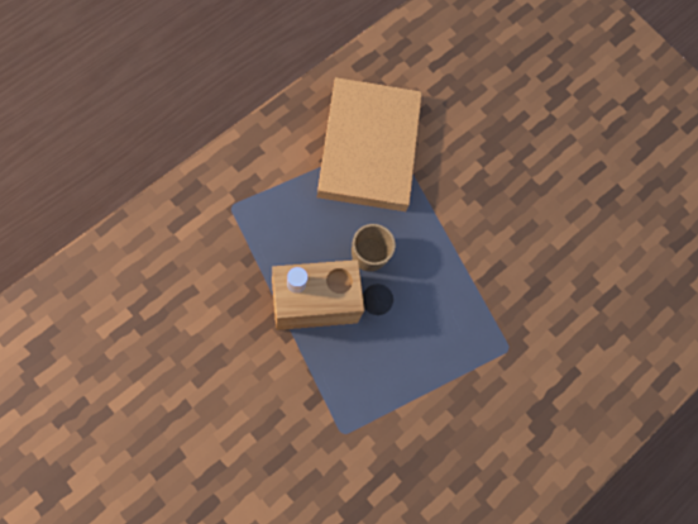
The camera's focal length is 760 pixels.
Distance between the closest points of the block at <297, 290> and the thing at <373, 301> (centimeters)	0.7
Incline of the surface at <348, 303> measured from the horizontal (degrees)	0
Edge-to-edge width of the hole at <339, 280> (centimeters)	3.4
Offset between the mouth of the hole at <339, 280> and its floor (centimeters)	1.7
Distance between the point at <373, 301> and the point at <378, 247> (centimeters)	9.6
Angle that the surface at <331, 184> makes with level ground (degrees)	0
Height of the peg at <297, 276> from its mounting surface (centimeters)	3.4
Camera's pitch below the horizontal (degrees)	72
